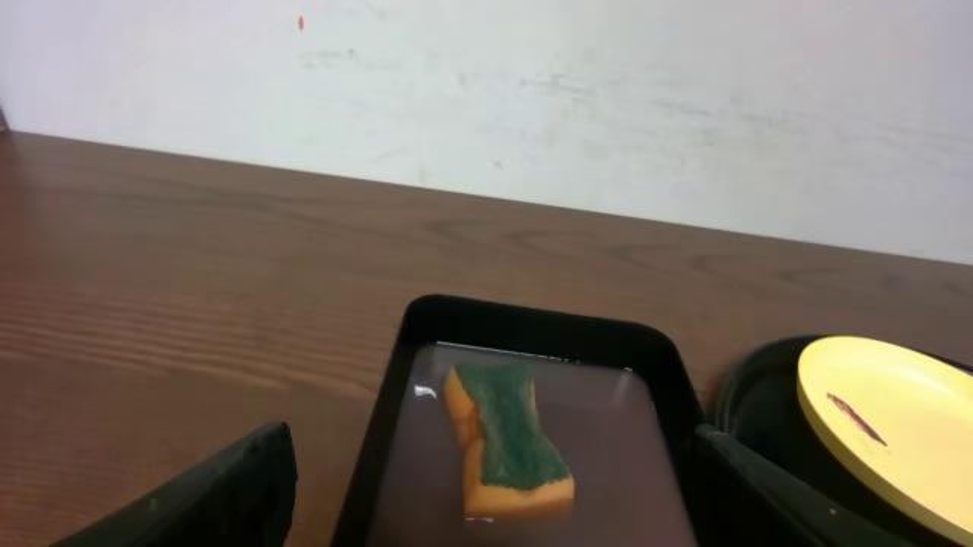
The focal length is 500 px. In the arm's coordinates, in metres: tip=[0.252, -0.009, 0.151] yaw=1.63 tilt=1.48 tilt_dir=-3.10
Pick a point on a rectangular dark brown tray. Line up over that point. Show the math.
Rectangular dark brown tray: pixel (610, 441)
Spot straight below the gripper: below the picture
Offset right in the picture ≈ 0.102 m
Offset up in the picture ≈ 0.145 m
Picture right, in the arm's axes = (cos(yaw), sin(yaw)) = (cos(1.63), sin(1.63)) = (-0.059, 0.998)
Picture up, in the arm's axes = (-sin(yaw), cos(yaw)) = (-0.998, -0.059)
Move = offset right × picture right + offset up × picture up = 0.102 × (-0.059, 0.998) + 0.145 × (-0.998, -0.059) = (-0.151, 0.093) m
New position = tip + move = (0.252, -0.009) + (-0.151, 0.093) = (0.101, 0.084) m
Distance to move = √((-0.151)² + 0.093²) = 0.177 m
Lined up to begin with (within 0.02 m)? 0.177 ≥ 0.02, so no
